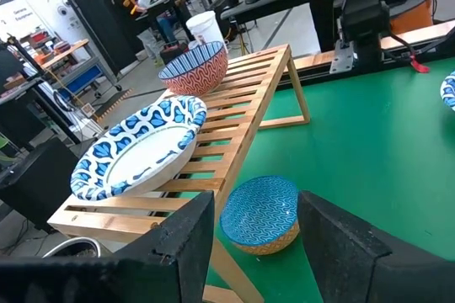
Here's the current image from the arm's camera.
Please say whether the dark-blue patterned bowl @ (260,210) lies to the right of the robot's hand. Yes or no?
Yes.
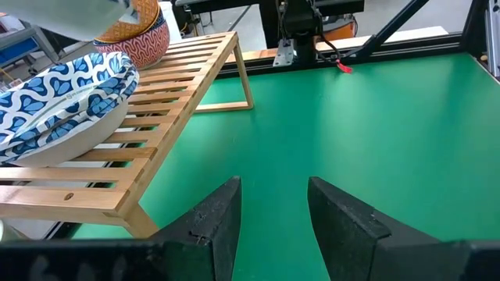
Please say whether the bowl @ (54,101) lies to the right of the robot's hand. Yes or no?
No.
